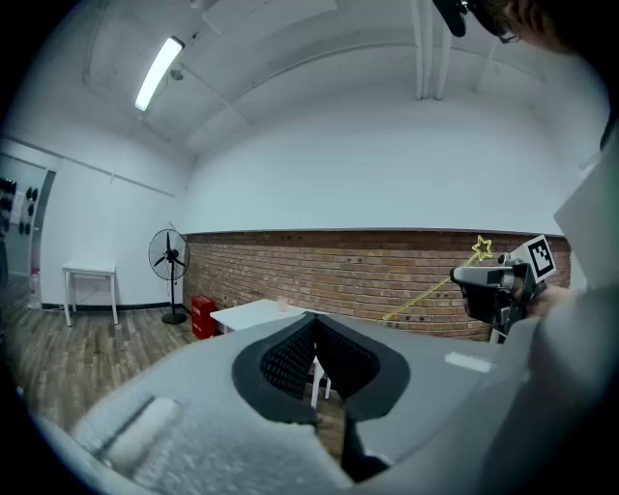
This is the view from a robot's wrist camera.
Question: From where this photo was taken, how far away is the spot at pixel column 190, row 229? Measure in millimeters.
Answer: Maybe 2021 mm.

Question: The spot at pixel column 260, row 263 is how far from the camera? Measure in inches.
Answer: Somewhere near 57.7 in.

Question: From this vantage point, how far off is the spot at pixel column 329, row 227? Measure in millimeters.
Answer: About 1070 mm.

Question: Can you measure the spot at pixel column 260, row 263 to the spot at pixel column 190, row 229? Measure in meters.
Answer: roughly 1.647 m

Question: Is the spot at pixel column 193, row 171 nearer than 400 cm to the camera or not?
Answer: yes

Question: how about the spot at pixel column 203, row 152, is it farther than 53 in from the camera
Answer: yes

